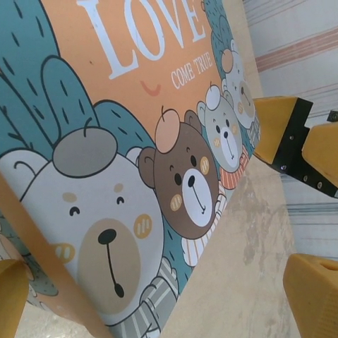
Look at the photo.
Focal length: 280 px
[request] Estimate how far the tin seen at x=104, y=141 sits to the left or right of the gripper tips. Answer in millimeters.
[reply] Left by 14 mm
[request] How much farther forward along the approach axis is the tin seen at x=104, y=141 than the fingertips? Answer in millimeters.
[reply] 8 mm
